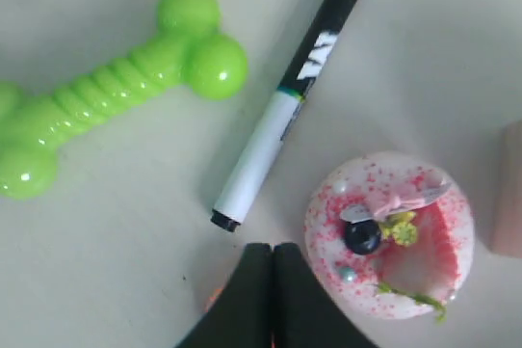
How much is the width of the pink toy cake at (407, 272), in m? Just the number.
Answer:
0.067
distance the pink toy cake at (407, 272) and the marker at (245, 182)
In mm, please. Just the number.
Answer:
82
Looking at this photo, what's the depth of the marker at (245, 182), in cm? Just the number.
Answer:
22.1
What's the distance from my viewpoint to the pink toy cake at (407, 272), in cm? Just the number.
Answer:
17.6
